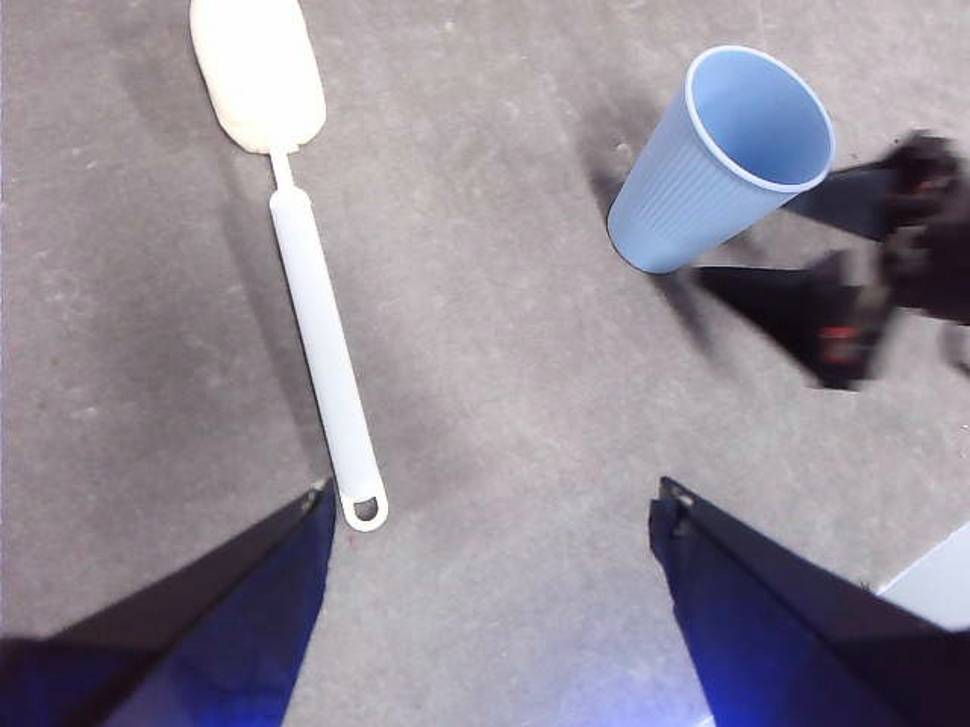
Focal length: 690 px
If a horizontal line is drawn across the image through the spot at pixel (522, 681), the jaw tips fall above it.
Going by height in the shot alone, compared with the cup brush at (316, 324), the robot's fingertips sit lower.
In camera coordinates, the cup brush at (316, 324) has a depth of 32 centimetres.
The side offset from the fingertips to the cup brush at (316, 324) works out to 8 centimetres left.
